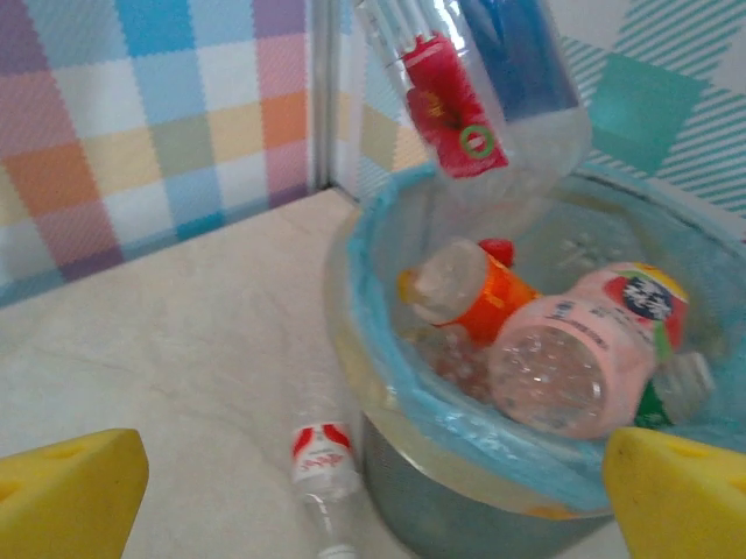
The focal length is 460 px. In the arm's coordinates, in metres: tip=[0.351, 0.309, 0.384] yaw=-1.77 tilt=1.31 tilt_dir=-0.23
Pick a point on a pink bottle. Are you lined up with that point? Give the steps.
Pink bottle: at (574, 360)
Spot straight below the gripper: below the picture
Error right in the picture ≈ 0.094 m
Error up in the picture ≈ 0.080 m
Picture right, in the arm's axes = (cos(yaw), sin(yaw)) = (cos(-1.77), sin(-1.77)) = (-0.198, -0.980)
Picture up, in the arm's axes = (-sin(yaw), cos(yaw)) = (0.980, -0.198)
Move = error right × picture right + error up × picture up = 0.094 × (-0.198, -0.980) + 0.080 × (0.980, -0.198) = (0.060, -0.108) m
Target = tip + move = (0.351, 0.309) + (0.060, -0.108) = (0.411, 0.201) m
Length of the move = √(0.060² + (-0.108)²) = 0.124 m
Lined up (within 0.02 m)? 0.124 ≥ 0.02, so no
